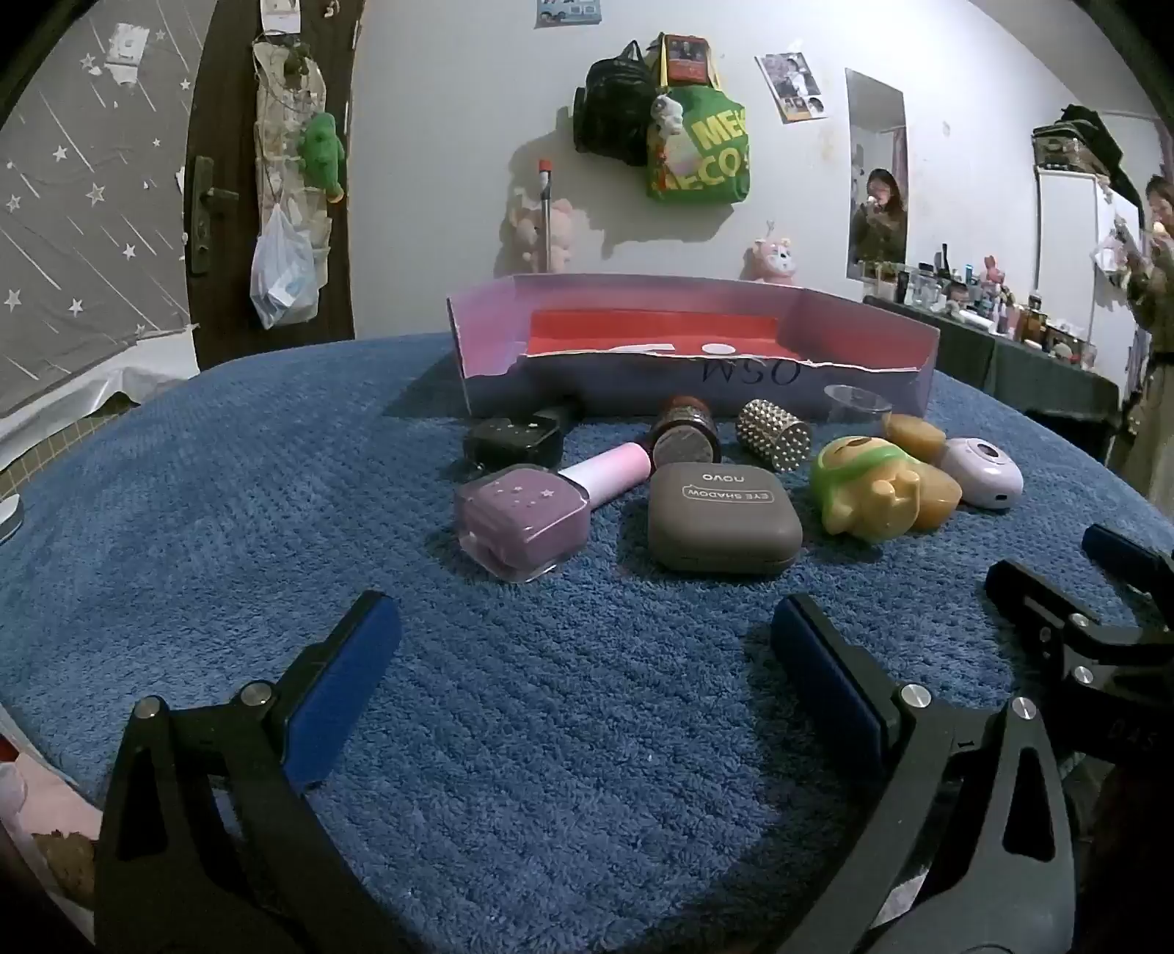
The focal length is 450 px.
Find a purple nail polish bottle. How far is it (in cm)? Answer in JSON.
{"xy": [523, 518], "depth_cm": 12.7}
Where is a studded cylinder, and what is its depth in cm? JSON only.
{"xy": [772, 432], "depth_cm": 18.6}
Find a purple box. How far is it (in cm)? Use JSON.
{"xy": [772, 339], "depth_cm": 43.4}
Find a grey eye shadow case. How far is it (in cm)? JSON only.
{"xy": [715, 518], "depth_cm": 12.9}
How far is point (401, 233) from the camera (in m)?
1.26
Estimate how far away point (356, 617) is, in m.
0.09
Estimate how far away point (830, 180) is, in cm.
117.9
